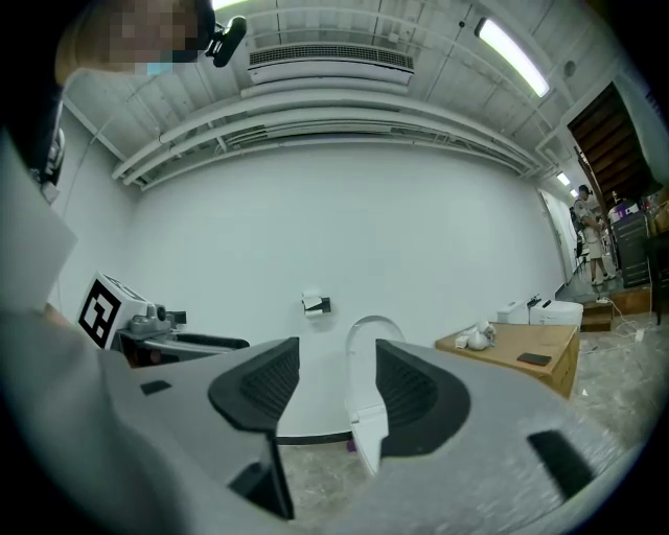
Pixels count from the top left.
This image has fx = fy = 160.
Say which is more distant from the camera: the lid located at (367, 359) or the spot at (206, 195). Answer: spot at (206, 195)
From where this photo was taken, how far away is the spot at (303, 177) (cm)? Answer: 122.4
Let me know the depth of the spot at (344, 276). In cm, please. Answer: 106.3
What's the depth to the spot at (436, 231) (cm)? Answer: 121.4
